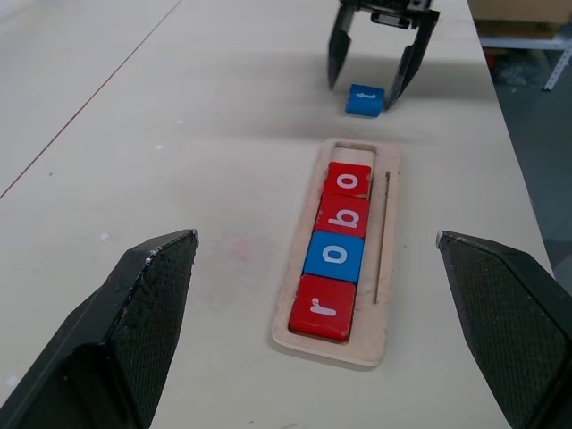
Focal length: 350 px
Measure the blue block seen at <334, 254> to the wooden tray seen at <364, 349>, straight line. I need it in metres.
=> About 0.055 m, straight-line.
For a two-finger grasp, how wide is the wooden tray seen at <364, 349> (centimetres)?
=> Roughly 6.0 cm.
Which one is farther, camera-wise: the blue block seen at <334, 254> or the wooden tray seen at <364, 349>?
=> The blue block is deeper.
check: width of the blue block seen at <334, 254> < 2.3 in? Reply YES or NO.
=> YES
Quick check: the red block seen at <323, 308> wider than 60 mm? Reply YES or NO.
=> NO
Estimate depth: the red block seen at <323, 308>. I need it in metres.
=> Maybe 0.184 m.
